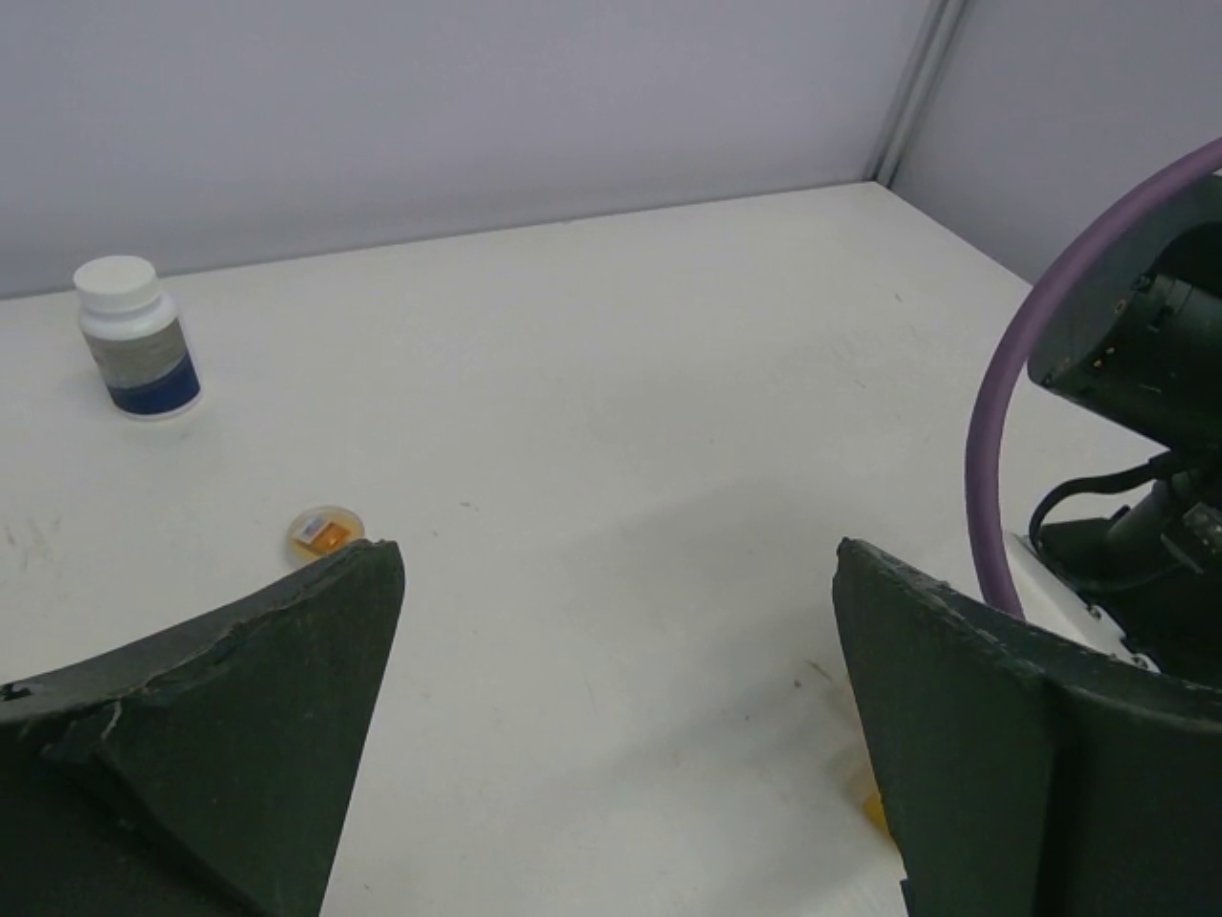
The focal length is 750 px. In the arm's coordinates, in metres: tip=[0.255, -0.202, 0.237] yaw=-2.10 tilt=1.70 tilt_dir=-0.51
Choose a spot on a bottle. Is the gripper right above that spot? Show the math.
Bottle: at (128, 316)
Going straight down, the gripper lands at: (529, 905)
Offset right in the picture: about -0.250 m
Offset up in the picture: about 0.251 m
Picture right, in the arm's axes = (cos(yaw), sin(yaw)) = (cos(-2.10), sin(-2.10)) = (-0.505, -0.863)
Picture up, in the arm's axes = (-sin(yaw), cos(yaw)) = (0.863, -0.505)
Move = offset right * picture right + offset up * picture up = -0.250 * (-0.505, -0.863) + 0.251 * (0.863, -0.505) = (0.343, 0.089) m
New position = tip + move = (0.255, -0.202) + (0.343, 0.089) = (0.598, -0.113) m
Distance to move = sqrt(0.343^2 + 0.089^2) = 0.354 m
Lined up (within 0.02 m)? 0.354 >= 0.02, so no
